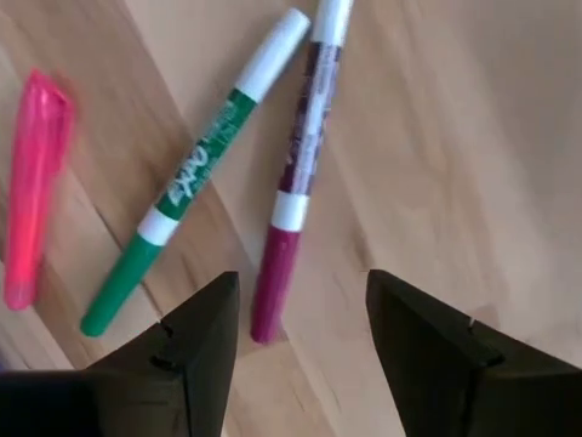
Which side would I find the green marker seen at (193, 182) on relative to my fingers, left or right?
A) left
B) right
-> A) left
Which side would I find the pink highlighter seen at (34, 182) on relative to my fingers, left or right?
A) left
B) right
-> A) left
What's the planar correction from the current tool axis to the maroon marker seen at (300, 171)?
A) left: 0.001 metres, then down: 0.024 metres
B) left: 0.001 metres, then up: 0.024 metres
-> B) left: 0.001 metres, then up: 0.024 metres
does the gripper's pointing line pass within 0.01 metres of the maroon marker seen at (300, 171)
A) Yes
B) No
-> B) No
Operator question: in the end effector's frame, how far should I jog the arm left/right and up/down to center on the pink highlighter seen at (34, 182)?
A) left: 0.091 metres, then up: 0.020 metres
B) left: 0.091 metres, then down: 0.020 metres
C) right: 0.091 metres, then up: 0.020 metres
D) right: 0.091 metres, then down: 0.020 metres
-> A) left: 0.091 metres, then up: 0.020 metres
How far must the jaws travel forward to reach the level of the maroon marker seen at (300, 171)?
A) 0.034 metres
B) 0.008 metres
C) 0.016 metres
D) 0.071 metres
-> A) 0.034 metres
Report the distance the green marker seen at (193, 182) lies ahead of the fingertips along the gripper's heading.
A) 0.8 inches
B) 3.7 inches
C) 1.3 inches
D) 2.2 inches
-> C) 1.3 inches
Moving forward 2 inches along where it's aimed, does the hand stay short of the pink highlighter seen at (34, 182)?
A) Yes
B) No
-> B) No
